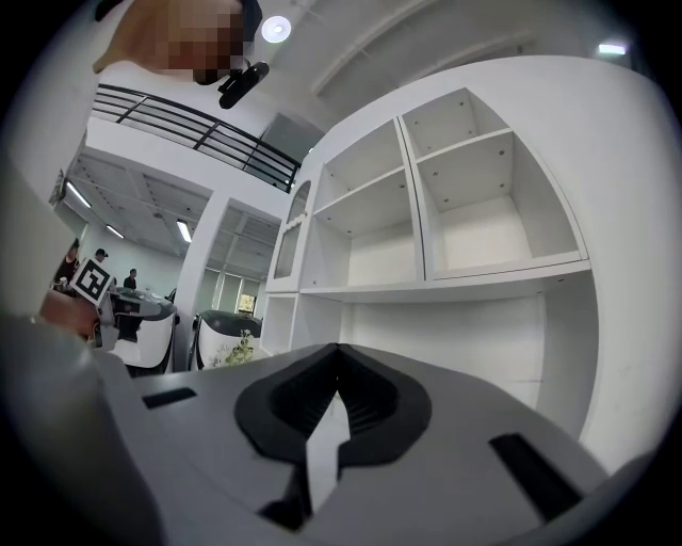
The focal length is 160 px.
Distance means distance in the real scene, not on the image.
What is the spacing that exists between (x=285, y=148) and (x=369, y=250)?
11.755 ft

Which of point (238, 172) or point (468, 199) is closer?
point (468, 199)

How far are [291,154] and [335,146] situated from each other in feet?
7.31

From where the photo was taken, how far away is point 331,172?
722mm

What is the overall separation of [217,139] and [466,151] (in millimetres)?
2775

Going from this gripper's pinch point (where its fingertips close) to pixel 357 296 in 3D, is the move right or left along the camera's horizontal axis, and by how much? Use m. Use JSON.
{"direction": "right", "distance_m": 0.053}

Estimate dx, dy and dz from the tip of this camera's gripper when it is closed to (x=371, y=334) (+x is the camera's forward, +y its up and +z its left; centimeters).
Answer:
(50.6, -20.5, -12.6)

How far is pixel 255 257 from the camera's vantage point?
3725 mm

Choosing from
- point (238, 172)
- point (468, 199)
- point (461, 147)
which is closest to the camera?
point (461, 147)

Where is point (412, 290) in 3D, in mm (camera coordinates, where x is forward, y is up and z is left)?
(294, -40, -137)

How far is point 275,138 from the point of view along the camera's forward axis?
2626 millimetres

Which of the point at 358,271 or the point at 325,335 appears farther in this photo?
the point at 358,271

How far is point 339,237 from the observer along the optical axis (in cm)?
70.6

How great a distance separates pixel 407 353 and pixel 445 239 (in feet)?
1.31

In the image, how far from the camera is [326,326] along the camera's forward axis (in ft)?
1.94

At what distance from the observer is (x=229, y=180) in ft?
5.01

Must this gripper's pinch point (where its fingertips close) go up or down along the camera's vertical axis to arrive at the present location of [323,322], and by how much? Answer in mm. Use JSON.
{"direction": "down", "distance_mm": 145}

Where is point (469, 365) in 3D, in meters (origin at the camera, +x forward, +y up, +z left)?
(0.337, -0.265, -0.354)

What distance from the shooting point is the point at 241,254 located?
361.7cm

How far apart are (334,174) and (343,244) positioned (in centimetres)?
36.3

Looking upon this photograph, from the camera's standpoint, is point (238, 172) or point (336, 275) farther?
point (238, 172)

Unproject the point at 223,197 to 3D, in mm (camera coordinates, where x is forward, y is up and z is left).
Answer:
(1485, 810, 1332)

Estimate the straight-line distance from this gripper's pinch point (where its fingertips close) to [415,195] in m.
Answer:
0.35

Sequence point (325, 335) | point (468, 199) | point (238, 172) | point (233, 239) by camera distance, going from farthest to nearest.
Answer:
point (233, 239)
point (238, 172)
point (325, 335)
point (468, 199)

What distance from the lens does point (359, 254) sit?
0.71 m

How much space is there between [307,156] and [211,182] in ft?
4.90

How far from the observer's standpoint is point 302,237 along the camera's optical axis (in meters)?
0.60
